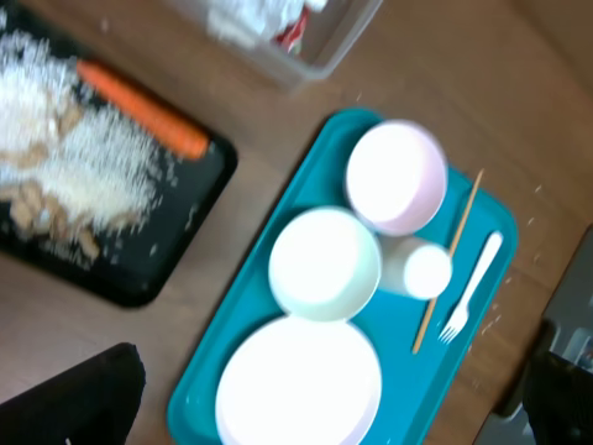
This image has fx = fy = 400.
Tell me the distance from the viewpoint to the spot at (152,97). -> 40.3 cm.
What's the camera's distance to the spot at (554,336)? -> 50.8 cm.
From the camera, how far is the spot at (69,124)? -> 39.0 cm.
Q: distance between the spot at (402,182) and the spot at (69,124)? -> 34.6 cm.
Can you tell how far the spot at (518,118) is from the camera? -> 51.4 cm.
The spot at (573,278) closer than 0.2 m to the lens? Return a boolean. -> False
